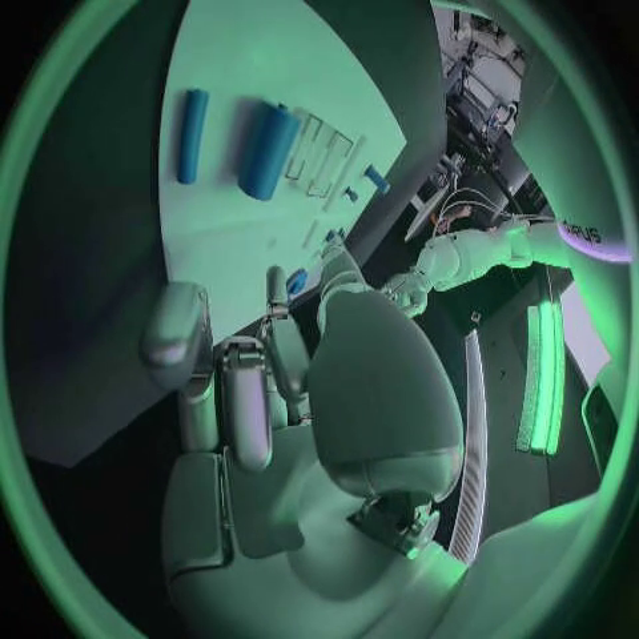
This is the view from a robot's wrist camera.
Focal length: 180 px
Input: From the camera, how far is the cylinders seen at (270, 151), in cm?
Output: 10.4 cm
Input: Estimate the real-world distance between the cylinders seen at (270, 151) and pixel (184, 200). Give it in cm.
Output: 7.5 cm
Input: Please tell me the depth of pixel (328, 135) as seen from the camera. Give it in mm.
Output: 141 mm
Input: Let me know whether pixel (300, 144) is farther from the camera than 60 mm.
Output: yes
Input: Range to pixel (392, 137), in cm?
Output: 23.1 cm
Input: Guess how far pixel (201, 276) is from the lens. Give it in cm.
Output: 17.9 cm
